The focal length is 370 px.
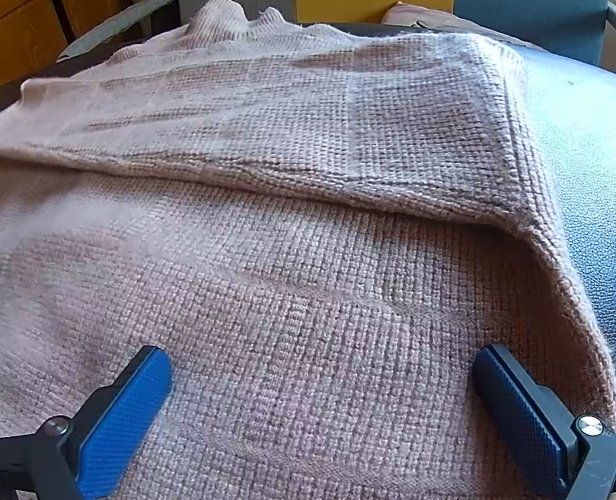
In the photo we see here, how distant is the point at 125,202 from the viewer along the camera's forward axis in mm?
157

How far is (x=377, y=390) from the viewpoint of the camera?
4.08 inches

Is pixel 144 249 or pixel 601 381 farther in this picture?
pixel 144 249

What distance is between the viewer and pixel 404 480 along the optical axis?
8.5cm

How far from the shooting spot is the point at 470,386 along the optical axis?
100mm

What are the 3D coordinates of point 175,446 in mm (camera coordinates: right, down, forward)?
(-41, 61, 96)

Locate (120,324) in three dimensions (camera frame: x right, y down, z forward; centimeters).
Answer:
(-6.9, 2.8, 12.0)

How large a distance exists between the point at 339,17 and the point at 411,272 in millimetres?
844

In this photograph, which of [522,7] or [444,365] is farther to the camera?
[522,7]

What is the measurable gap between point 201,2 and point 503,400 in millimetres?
1087

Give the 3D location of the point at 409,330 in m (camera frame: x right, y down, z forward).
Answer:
(0.033, 0.026, 0.114)

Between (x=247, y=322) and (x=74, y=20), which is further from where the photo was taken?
(x=74, y=20)

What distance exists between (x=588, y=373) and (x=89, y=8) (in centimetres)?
153.6

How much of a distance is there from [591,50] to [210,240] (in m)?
0.916

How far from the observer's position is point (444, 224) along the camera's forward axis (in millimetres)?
133

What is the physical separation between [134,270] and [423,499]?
127mm

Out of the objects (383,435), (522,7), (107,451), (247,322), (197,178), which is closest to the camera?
(107,451)

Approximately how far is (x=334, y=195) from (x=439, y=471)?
0.105 m

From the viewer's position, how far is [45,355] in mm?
115

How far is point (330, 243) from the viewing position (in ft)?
0.434

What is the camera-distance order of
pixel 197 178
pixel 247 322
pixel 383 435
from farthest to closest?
pixel 197 178 → pixel 247 322 → pixel 383 435

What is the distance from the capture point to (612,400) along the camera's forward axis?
2.86 inches

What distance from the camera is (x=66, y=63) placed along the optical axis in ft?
1.444
